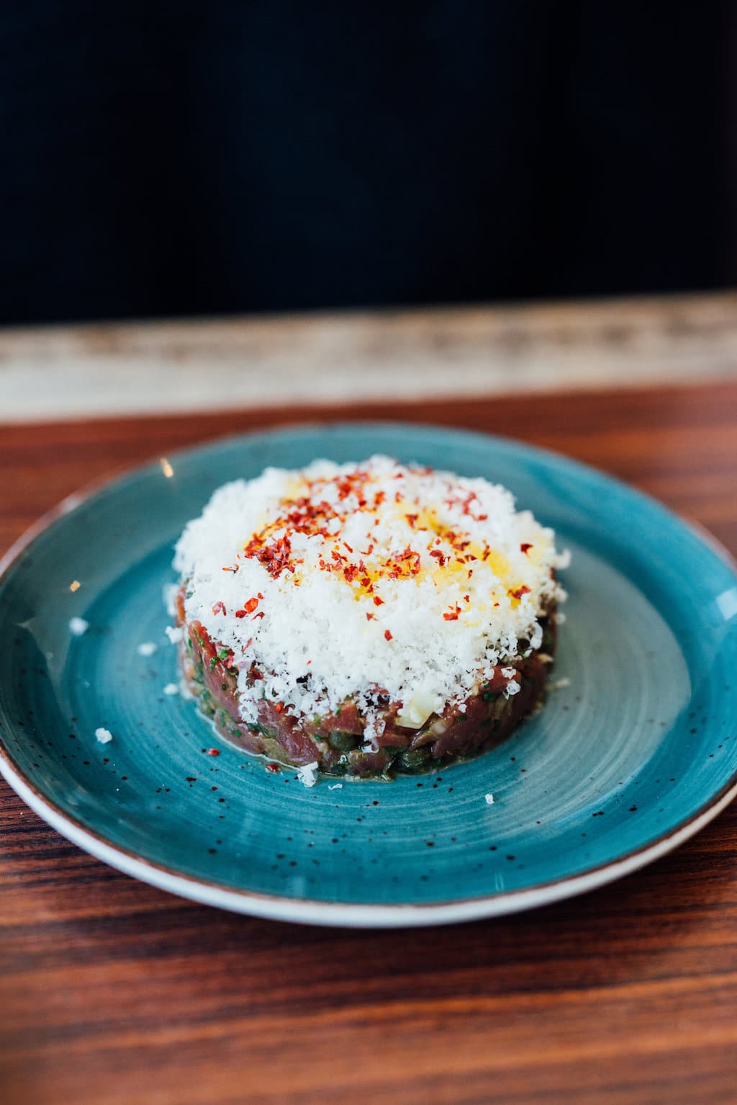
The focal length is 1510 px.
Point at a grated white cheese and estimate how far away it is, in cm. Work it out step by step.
Pixel: (368, 585)
Endpoints: (177, 569), (564, 592)
Size in the image = sqrt((564 - 177)^2 + (592 - 569)^2) = 388 px
True size ≈ 10.5 cm
Depth = focal length * true size / size in the image = 1510 * 10.5 / 388 = 40.9 cm
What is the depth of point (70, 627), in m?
0.45
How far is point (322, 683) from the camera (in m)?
0.39
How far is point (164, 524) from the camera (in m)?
0.50
